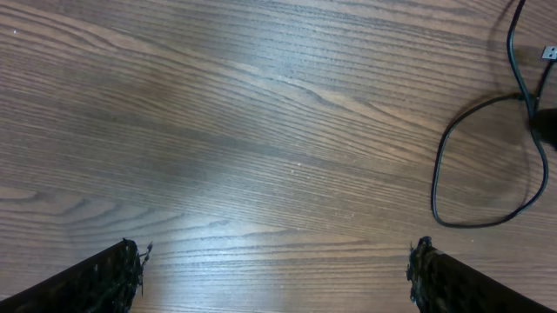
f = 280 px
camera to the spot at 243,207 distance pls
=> 31.3 cm
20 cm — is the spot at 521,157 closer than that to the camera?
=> no
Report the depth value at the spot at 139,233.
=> 29.8 cm
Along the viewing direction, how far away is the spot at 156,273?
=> 31.6 cm
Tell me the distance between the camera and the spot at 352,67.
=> 29.0 cm
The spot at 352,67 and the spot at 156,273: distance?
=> 31.1 cm
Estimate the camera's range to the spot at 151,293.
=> 32.3 cm
